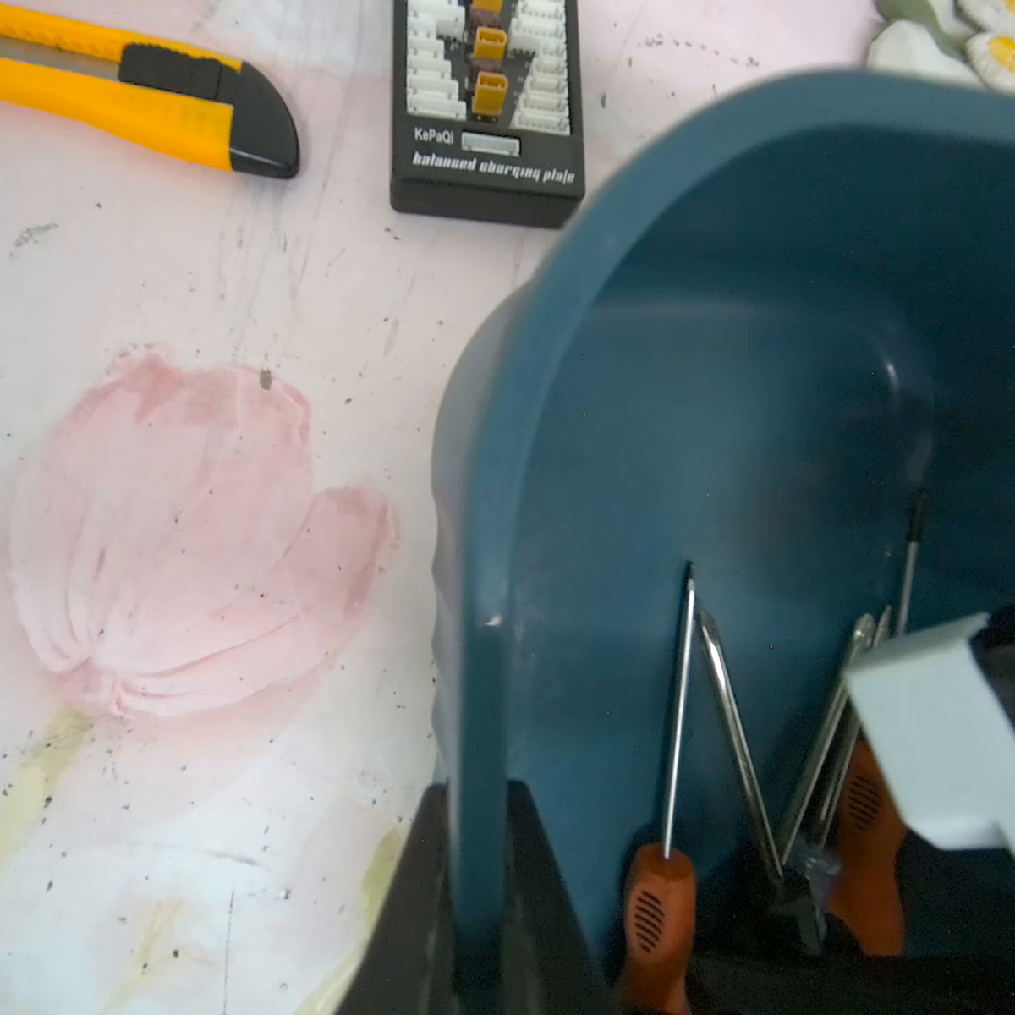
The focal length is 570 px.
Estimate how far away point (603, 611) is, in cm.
15.1
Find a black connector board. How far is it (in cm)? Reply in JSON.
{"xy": [488, 57], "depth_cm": 20.0}
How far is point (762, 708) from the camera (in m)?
0.17
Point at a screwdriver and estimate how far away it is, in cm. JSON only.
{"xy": [657, 918], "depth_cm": 15.6}
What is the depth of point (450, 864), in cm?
7.2
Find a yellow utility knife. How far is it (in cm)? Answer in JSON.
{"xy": [183, 100], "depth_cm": 18.0}
